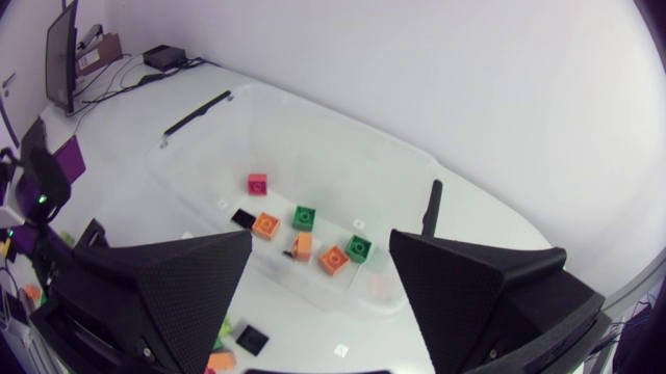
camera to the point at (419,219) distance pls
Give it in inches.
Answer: Roughly 7.8 in from the viewpoint.
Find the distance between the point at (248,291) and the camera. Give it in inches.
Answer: It's roughly 11.3 in from the lens.
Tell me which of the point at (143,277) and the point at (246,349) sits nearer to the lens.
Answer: The nearer one is the point at (143,277).
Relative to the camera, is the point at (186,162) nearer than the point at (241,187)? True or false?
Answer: true
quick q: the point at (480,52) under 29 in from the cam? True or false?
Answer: true
